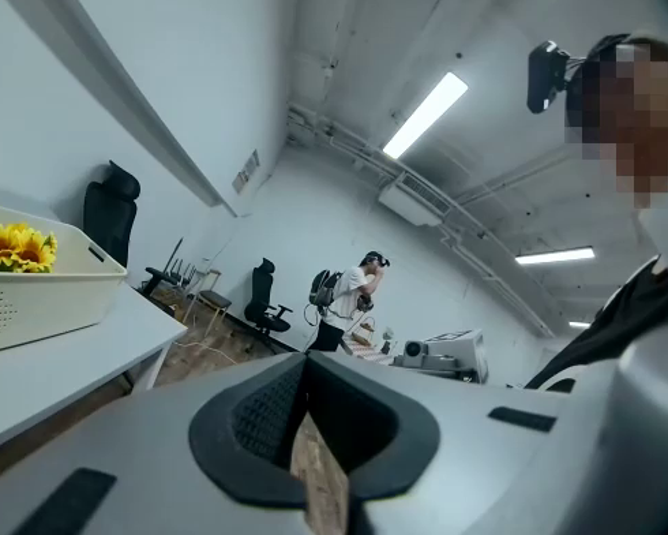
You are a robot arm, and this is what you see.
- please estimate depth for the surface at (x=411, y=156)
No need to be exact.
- 282 centimeters
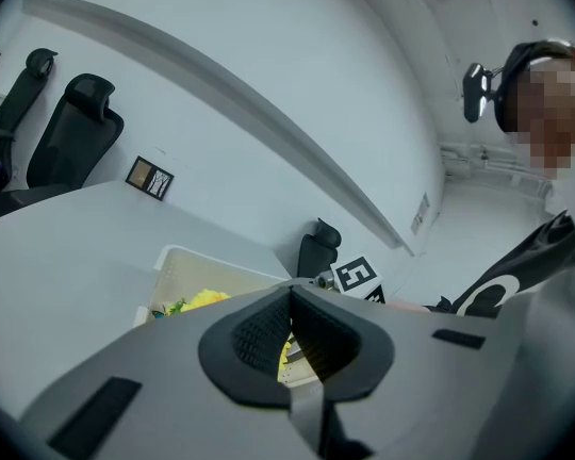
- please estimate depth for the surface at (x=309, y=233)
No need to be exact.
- 125 centimeters
